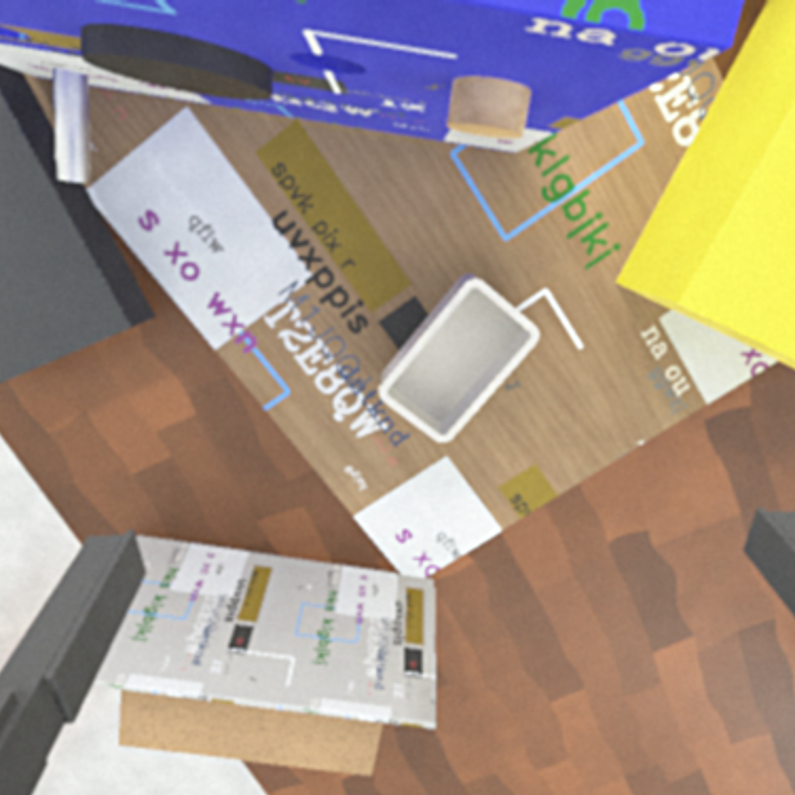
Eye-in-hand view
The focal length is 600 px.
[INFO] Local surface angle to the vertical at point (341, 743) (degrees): 90
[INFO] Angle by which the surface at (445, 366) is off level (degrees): 0
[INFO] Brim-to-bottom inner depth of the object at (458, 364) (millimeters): 21
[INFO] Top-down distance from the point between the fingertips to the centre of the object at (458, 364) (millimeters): 23
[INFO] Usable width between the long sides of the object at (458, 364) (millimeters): 36
